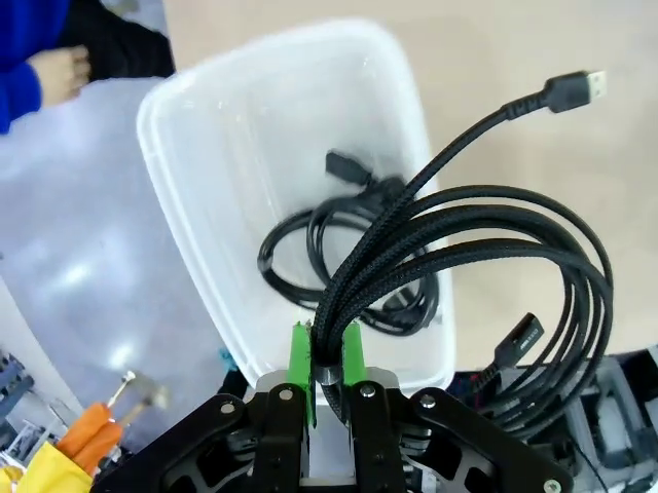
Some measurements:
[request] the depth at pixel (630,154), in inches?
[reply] I'd say 11 inches.
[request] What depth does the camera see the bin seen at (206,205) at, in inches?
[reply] Somewhere near 13 inches.
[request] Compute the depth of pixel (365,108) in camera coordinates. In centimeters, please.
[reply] I'd say 32 centimeters.
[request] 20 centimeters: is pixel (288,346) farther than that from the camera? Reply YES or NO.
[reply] YES
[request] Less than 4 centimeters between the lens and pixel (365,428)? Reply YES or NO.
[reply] NO
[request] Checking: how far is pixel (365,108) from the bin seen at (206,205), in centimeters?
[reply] approx 17 centimeters
